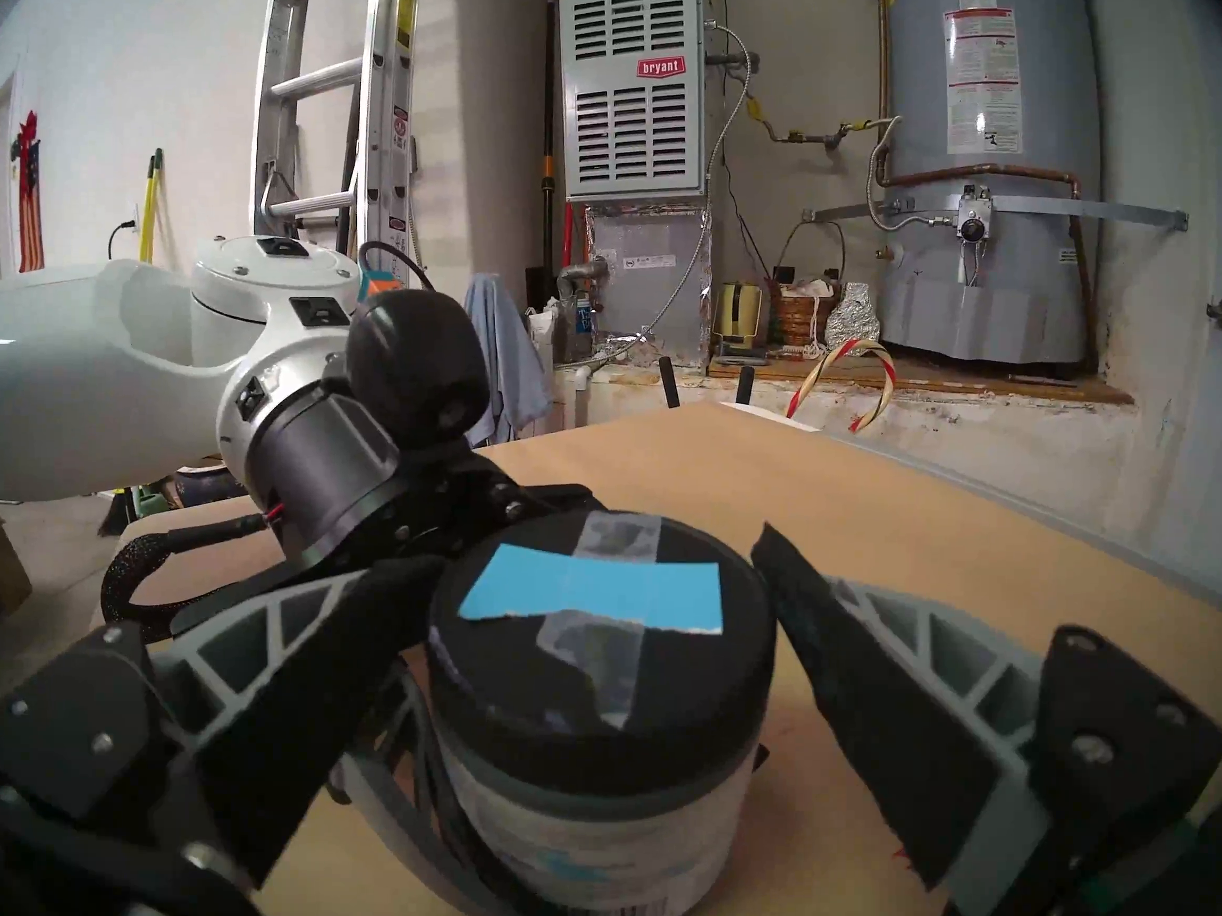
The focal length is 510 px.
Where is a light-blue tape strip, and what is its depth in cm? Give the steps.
Location: (591, 592)
Endpoints: (475, 581), (720, 596)
Size in pixels = √((720 − 475)² + (596 − 581)²) = 245 px
True size ≈ 4.8 cm
Depth = focal length × true size / size in pixels = 510 × 4.8 / 245 = 10.0 cm
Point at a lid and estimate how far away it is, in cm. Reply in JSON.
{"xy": [600, 692], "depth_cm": 7.9}
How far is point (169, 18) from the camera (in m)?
1.53
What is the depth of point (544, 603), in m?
0.10
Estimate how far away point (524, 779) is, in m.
0.08
